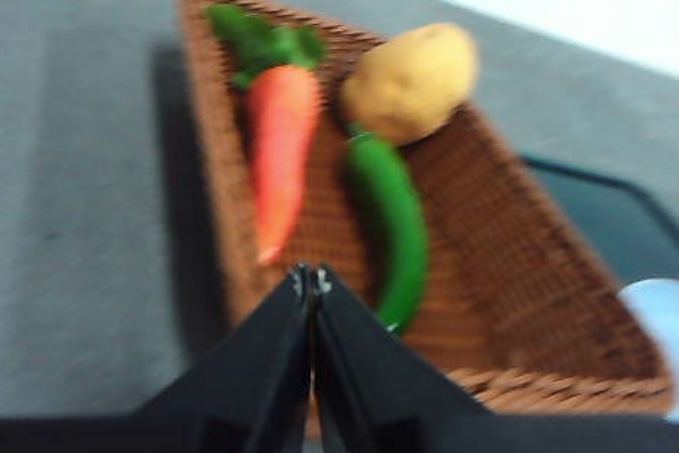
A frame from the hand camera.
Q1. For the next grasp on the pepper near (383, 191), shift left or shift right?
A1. Right.

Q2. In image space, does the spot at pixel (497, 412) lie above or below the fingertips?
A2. Below.

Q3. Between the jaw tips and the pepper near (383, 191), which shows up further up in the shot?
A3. The pepper near (383, 191).

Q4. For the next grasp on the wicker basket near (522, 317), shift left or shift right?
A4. Right.

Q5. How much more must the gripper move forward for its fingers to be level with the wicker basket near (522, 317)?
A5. 0.167 m.

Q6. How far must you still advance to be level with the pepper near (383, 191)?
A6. 0.201 m.

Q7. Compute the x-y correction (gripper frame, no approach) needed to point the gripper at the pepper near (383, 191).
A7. 0.037 m right, 0.068 m down.

